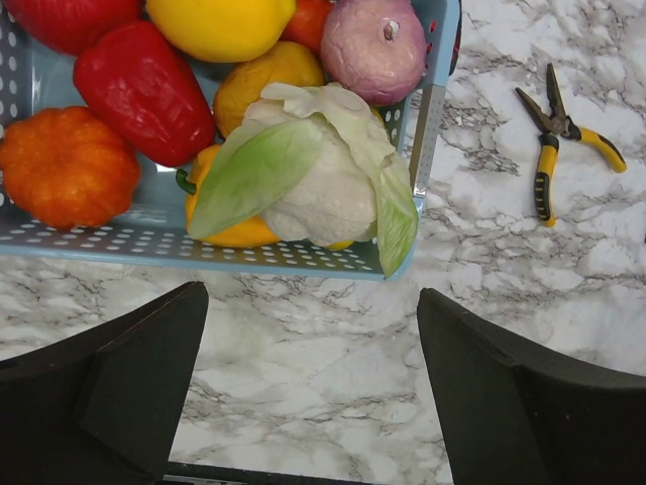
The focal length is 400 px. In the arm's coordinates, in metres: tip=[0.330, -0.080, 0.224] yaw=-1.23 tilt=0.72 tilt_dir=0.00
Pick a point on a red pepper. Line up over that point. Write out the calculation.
Red pepper: pixel (135, 83)
Spot straight below the gripper: (260, 235)
Offset right in the picture ≈ -0.072 m
Offset up in the picture ≈ 0.099 m
Picture right, in the arm's axes = (cos(yaw), sin(yaw)) = (cos(-1.23), sin(-1.23)) = (0.334, -0.942)
Picture up, in the arm's axes = (-sin(yaw), cos(yaw)) = (0.942, 0.334)
Move = offset right × picture right + offset up × picture up = -0.072 × (0.334, -0.942) + 0.099 × (0.942, 0.334) = (0.069, 0.101) m
Target = tip + move = (0.330, -0.080) + (0.069, 0.101) = (0.399, 0.021) m
Distance to move = √(0.069² + 0.101²) = 0.122 m
Lined up before moving (within 0.02 m)? 0.122 ≥ 0.02, so no
